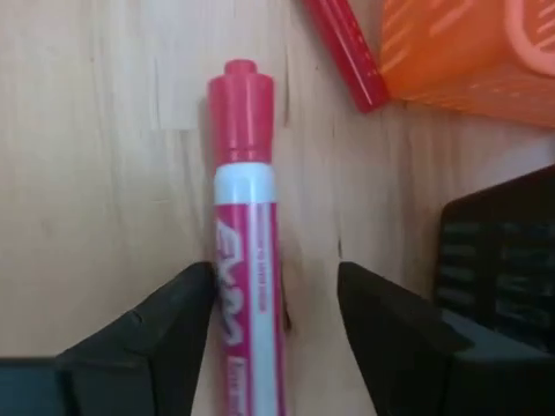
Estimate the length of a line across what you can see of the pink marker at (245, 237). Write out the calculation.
Actual span ≈ 1.4 cm
Opposite edges: (215, 239), (277, 236)
Span in pixels = √((277 − 215)² + (239 − 236)²) = 62 px
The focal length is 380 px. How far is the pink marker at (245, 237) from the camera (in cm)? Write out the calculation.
Distance = focal length × actual span ÷ span in pixels = 380 × 1.4 ÷ 62 = 8.6 cm
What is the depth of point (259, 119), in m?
0.085
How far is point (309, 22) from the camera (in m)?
0.097
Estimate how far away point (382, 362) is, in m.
0.079
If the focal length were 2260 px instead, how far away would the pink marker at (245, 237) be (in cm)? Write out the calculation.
Distance = focal length × actual span ÷ span in pixels = 2260 × 1.4 ÷ 62 = 51.0 cm
